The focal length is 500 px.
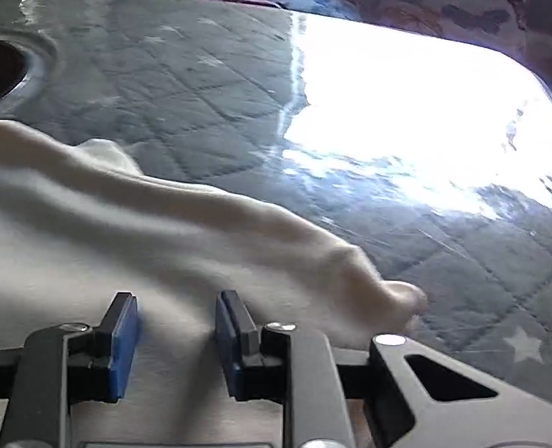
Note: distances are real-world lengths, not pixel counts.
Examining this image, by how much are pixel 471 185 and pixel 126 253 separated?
235 mm

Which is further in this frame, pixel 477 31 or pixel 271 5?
pixel 477 31

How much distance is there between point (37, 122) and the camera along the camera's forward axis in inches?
11.85

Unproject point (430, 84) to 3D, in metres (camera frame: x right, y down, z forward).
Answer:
(0.150, -0.128, 0.452)

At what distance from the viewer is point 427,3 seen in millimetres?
1636

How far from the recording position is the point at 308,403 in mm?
74

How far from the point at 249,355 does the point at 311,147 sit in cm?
23.2

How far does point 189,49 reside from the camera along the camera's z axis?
44.1cm

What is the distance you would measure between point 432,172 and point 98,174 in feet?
0.707

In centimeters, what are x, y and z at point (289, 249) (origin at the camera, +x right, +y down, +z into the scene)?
(0.5, 0.9, 18.2)

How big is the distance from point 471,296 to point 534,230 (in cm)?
8.9

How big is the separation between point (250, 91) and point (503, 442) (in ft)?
1.146

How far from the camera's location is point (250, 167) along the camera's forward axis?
28.9 centimetres

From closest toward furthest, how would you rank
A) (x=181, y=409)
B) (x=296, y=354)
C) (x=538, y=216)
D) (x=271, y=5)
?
(x=296, y=354) → (x=181, y=409) → (x=538, y=216) → (x=271, y=5)

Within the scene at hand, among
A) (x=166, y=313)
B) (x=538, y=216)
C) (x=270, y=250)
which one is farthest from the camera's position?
(x=538, y=216)

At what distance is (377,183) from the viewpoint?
30.1 centimetres

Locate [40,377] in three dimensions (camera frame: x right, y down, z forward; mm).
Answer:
(-37, 26, 74)

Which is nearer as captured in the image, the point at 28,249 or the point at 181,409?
the point at 181,409

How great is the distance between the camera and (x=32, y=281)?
161 mm

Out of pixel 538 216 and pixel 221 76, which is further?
pixel 221 76

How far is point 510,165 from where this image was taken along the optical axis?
35.1cm

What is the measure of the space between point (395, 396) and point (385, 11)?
1820 mm

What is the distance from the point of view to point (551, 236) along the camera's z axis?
287mm
